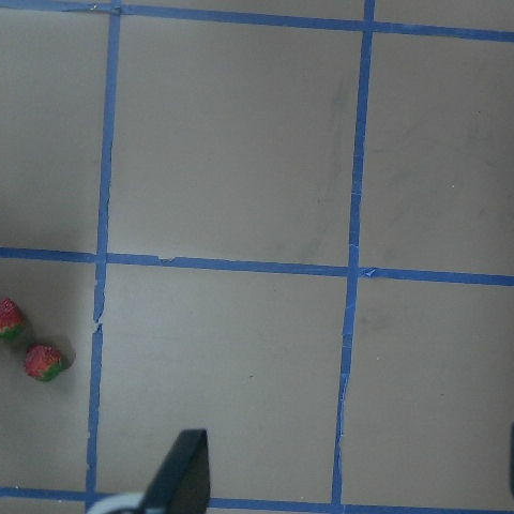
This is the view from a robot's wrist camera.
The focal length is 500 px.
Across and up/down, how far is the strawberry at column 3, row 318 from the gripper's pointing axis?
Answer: Left: 30.2 centimetres, then down: 2.7 centimetres.
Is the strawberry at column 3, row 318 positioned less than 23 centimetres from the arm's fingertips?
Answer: No.
